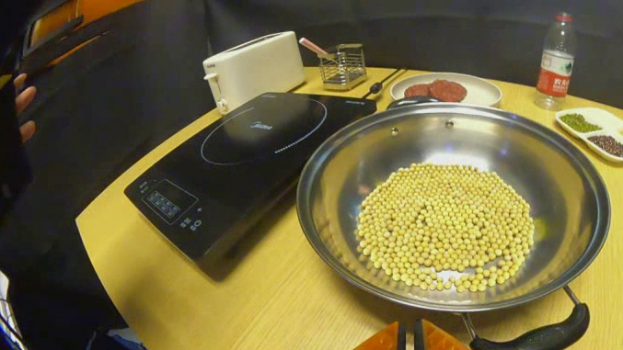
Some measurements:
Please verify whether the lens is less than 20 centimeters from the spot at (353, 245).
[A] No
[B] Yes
A
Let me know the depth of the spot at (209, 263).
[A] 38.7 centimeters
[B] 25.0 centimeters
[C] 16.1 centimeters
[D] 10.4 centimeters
B
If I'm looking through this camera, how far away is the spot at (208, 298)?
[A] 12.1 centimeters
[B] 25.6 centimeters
B
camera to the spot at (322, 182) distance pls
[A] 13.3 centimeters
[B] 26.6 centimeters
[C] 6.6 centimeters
B
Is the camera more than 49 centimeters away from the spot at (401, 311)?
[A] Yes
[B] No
B
